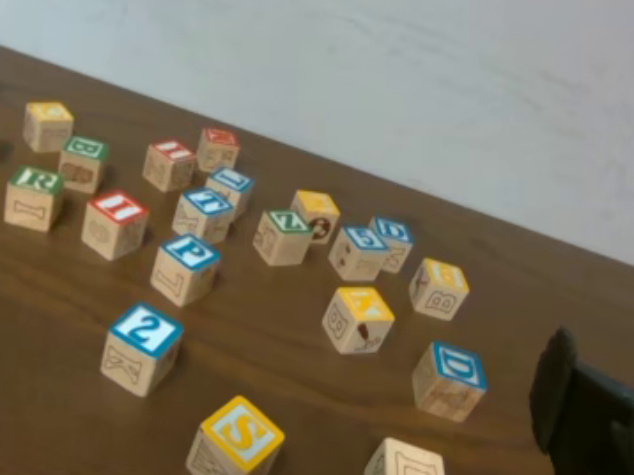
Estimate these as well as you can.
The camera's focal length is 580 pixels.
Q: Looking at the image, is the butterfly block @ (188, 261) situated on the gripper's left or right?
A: left
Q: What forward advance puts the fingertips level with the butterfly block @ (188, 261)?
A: 9.2 inches
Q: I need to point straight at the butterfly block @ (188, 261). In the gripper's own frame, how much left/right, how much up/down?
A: 1.2 inches left / 4.0 inches down
